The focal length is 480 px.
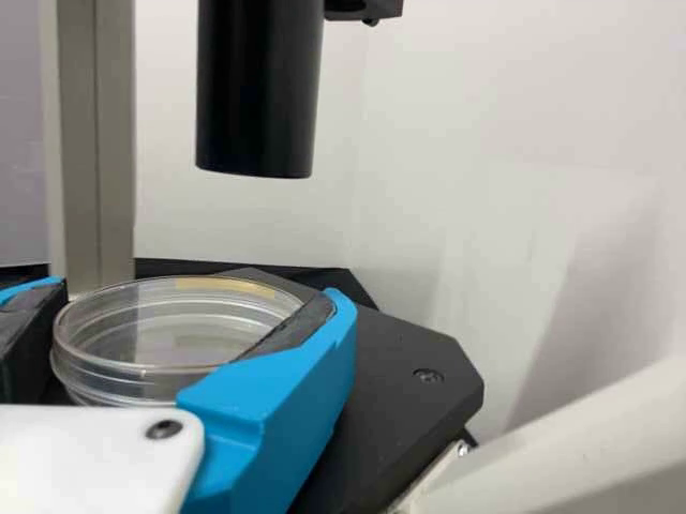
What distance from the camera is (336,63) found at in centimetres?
81.0

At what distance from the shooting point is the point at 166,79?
75.8 centimetres

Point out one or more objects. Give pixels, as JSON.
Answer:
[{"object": "microscope platform", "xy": [399, 369]}, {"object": "stage", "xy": [402, 347]}, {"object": "round dish", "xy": [162, 369]}]

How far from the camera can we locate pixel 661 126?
0.349 meters

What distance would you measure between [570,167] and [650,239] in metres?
0.095

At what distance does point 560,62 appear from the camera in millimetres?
433

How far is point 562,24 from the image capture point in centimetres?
43.0

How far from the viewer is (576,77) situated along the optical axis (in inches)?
16.38

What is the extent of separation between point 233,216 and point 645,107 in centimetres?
65.2

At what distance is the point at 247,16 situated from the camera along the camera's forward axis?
0.483 ft

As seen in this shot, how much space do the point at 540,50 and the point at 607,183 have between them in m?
0.154

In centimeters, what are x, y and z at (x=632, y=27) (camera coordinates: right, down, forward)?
(21.9, -17.3, 36.5)

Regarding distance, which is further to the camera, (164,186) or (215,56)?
(164,186)

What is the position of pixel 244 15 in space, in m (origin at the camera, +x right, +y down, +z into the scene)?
(-0.030, -0.073, 0.147)

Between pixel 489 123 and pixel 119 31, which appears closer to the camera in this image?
pixel 119 31

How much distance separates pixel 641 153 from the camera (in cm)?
36.3

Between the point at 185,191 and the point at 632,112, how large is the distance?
0.665 meters

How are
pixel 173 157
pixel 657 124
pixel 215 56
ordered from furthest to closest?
pixel 173 157 > pixel 657 124 > pixel 215 56
